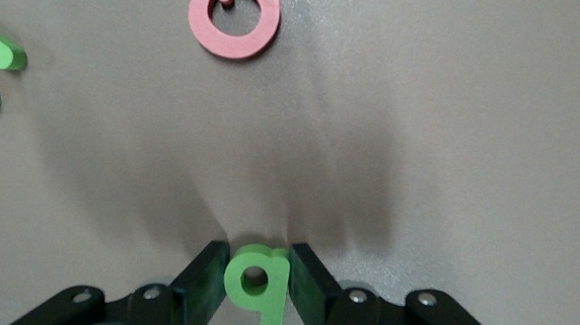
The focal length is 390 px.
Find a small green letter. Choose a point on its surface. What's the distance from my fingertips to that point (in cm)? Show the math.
Where the fingertips would meet: at (259, 273), depth: about 16.4 cm
Small green letter: at (266, 298), depth: about 14.6 cm
Forward = object depth - fingertip depth = 14.6 - 16.4 = -1.8 cm
Right of the fingertips: about 0.4 cm
Down from the fingertips: about 0.3 cm
Distance = sqrt(forward^2 + right^2 + down^2) = sqrt((-1.8)^2 + 0.4^2 + 0.3^2) = 1.9 cm
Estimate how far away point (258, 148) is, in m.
0.15
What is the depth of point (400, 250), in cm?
15.3
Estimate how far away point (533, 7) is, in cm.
14.2
